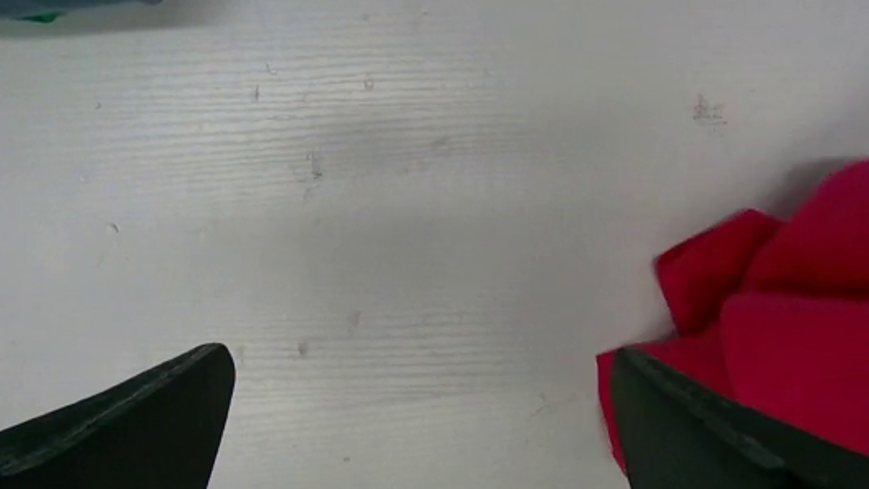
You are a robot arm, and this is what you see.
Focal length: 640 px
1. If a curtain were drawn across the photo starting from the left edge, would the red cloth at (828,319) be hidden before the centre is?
no
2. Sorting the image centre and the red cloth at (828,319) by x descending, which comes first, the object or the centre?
the object
